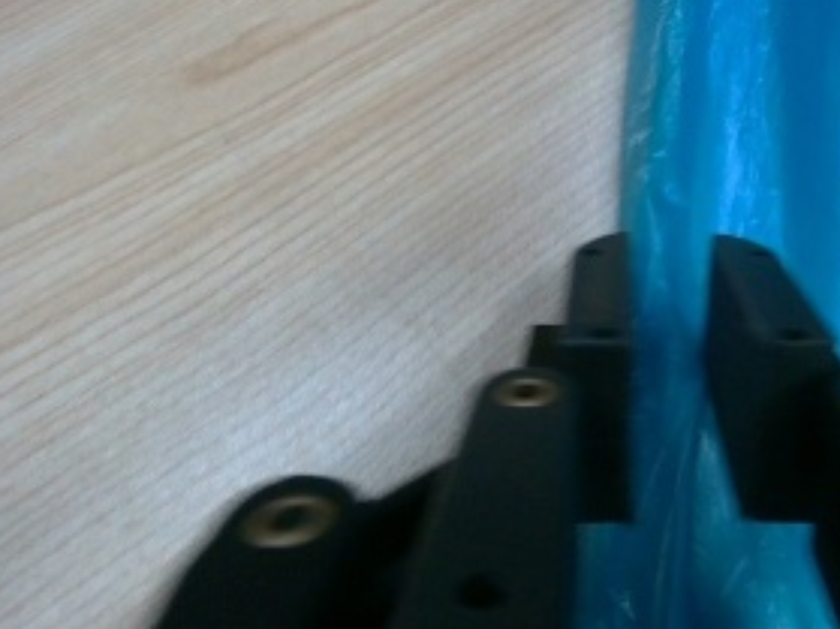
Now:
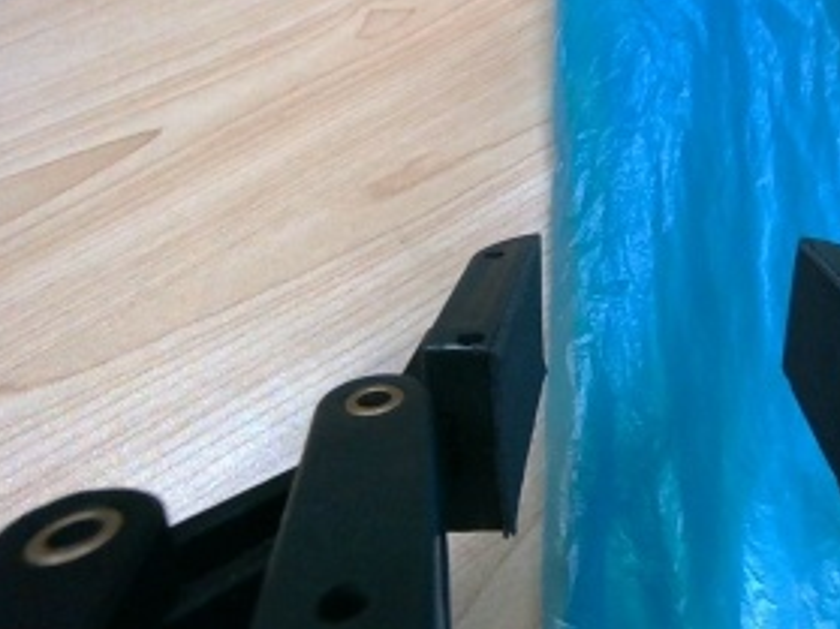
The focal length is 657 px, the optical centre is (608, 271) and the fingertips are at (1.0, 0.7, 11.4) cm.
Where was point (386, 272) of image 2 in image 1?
[203, 184]
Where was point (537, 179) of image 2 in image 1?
[422, 46]
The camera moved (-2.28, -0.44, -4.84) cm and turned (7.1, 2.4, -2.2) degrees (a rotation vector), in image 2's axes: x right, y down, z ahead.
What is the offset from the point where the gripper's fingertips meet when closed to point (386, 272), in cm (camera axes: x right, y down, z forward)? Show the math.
In image 1: (203, 184)
Lens distortion: small
With the camera's turn undone = (203, 184) rotated by (-7.1, -2.4, 2.2) degrees = (171, 248)
Shift in x = 171 - 386 = -215 px
Pixels from centre = 171 - 608 = -437 px
Depth = (focal length * move right - pixels from centre * move ahead) / shift = (657 * (-2.28) - (-437) * (-4.84)) / (-215) = (-1497.96 - 2115.08) / (-215) = -3613.04 / (-215) = 16.8 cm
Right of the camera = (x - centre x) * depth / focal length = (386 - 608) * 16.8 / 657 = -5.7 cm
Down from the camera = (y - centre y) * depth / focal length = (272 - 271) * 16.8 / 657 = 0.0 cm
From the fingertips = (right, down, depth) - fingertips = (-5.7, 0.0, 16.8) - (1.0, 0.7, 11.4) = (-6.7, -0.7, 5.4) cm
Between the fingers? no
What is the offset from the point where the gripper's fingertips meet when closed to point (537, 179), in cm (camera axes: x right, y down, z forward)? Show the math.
In image 1: (422, 46)
Lens distortion: small
With the camera's turn undone = (422, 46) rotated by (-7.1, -2.4, 2.2) degrees = (406, 124)
Shift in x = 406 - 537 = -131 px
Pixels from centre = 406 - 608 = -202 px
Depth = (focal length * move right - pixels from centre * move ahead) / shift = (657 * (-2.28) - (-202) * (-4.84)) / (-131) = (-1497.96 - 977.68) / (-131) = -2475.64 / (-131) = 18.9 cm
Right of the camera = (x - centre x) * depth / focal length = (537 - 608) * 18.9 / 657 = -2.0 cm
Down from the camera = (y - centre y) * depth / focal length = (179 - 271) * 18.9 / 657 = -2.6 cm
From the fingertips = (right, down, depth) - fingertips = (-2.0, -2.6, 18.9) - (1.0, 0.7, 11.4) = (-3.0, -3.3, 7.5) cm
Between the fingers? no
